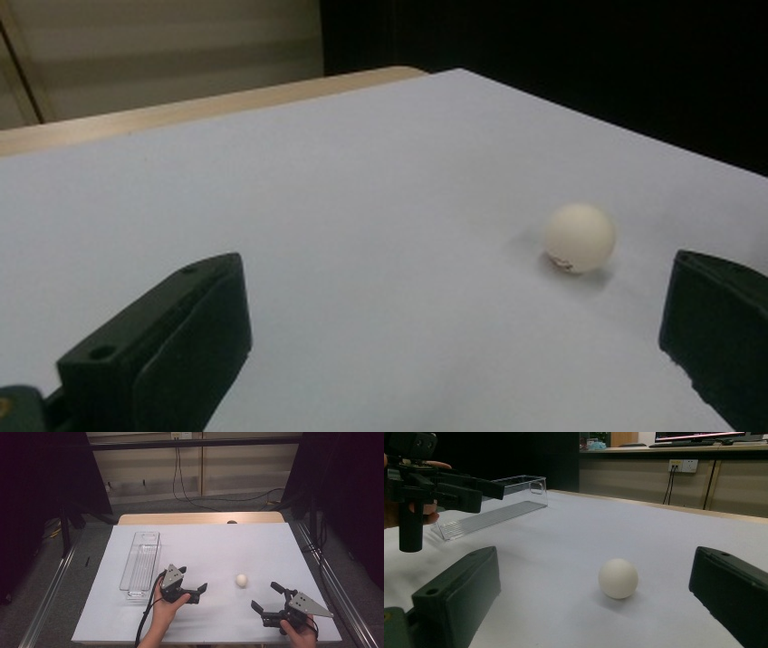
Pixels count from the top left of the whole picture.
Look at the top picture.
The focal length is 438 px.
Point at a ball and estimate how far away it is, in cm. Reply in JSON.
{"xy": [580, 237], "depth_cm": 23.3}
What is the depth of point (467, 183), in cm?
32.9
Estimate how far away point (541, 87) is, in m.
0.958
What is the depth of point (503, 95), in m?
0.500
